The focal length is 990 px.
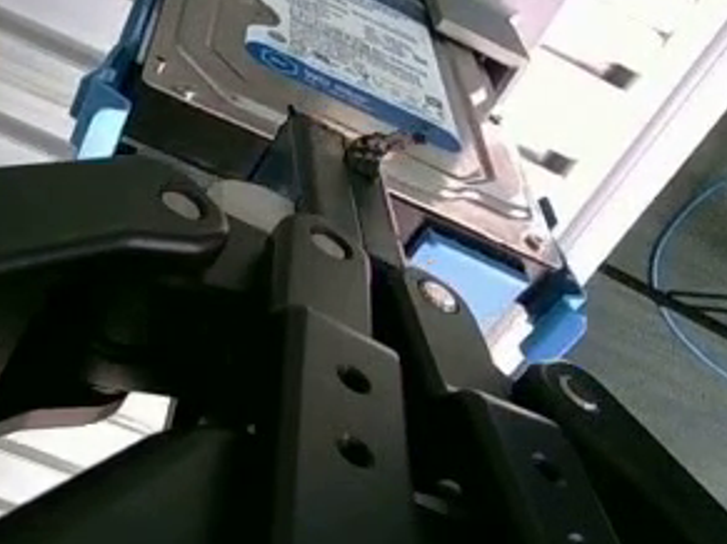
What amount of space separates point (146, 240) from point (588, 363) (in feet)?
4.901

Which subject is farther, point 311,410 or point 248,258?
point 248,258

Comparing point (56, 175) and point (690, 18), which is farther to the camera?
point (690, 18)

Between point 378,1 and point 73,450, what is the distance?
0.848 ft

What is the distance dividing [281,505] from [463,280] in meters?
0.146

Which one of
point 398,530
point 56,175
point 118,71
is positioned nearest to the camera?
point 398,530

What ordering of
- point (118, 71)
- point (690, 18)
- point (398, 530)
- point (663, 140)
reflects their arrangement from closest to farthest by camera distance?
point (398, 530) < point (118, 71) < point (690, 18) < point (663, 140)

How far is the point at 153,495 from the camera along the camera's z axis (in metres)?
0.078

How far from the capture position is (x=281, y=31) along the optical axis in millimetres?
242

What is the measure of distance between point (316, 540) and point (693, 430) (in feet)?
5.462

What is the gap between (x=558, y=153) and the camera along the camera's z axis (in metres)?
0.386

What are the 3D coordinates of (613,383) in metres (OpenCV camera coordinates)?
(0.377, 0.169, 1.572)

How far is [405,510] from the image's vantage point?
80 millimetres

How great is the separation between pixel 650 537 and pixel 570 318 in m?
0.114

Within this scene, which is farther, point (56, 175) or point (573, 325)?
point (573, 325)

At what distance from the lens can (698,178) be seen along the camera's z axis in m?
1.366

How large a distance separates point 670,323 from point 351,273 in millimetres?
1468

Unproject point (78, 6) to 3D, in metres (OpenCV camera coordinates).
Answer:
(-0.100, -0.094, 0.335)

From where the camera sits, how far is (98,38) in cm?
34.3

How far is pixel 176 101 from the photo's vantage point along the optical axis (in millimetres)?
192

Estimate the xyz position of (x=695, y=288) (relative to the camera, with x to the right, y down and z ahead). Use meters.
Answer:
(0.468, 0.022, 1.473)

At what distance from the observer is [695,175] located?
4.480 feet

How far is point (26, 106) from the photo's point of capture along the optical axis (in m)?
0.355
